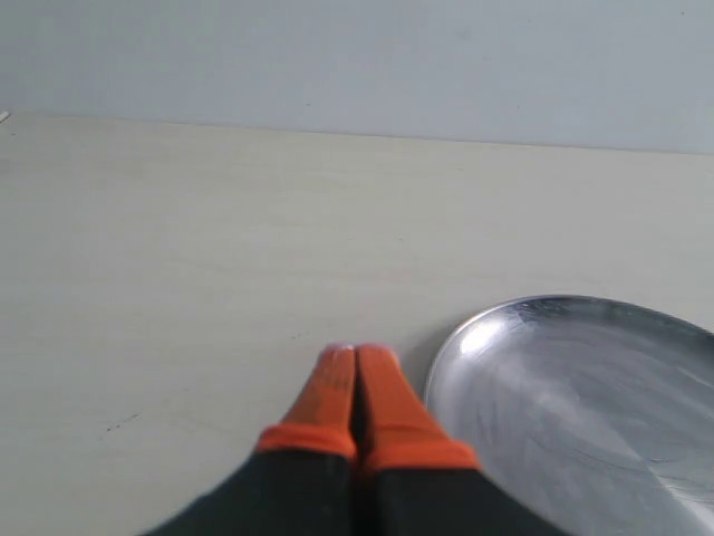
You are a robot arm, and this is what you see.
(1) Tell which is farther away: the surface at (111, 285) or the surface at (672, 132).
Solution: The surface at (672, 132)
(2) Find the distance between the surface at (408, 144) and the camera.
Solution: 66.1 centimeters
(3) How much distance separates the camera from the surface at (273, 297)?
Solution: 41.1 centimeters
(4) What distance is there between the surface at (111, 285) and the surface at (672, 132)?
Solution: 65.5 centimeters
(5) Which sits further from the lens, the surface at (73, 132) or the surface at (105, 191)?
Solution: The surface at (73, 132)
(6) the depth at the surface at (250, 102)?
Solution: 64.7 centimeters
